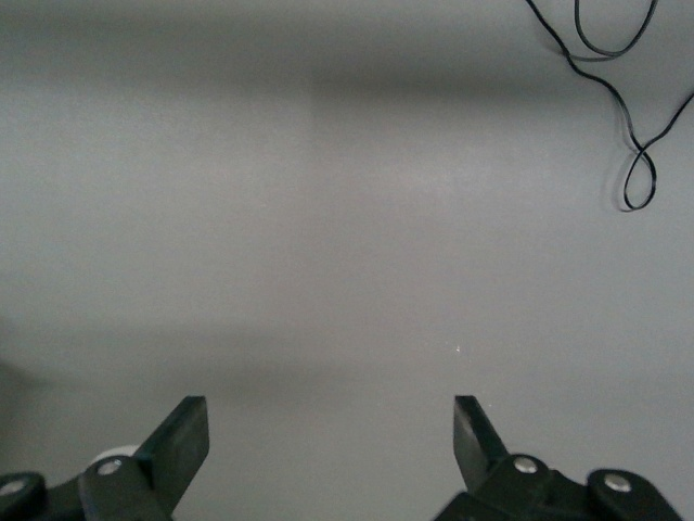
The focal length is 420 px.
| the spot at column 123, row 384 z distance from camera | 56.1 cm |
| dist the spot at column 607, row 93 to the spot at column 123, row 384 | 72.5 cm |
| real distance the spot at column 146, row 98 to the spot at column 23, row 115 | 16.0 cm |
| the spot at column 146, row 98 camera range | 51.8 cm |
| the spot at column 118, row 147 depth | 52.6 cm |
| viewer distance to the spot at column 607, row 93 | 50.7 cm |
| the spot at column 617, row 159 z-depth | 51.5 cm |
| the spot at column 549, row 319 to the spot at column 617, row 159 straight line | 21.6 cm |
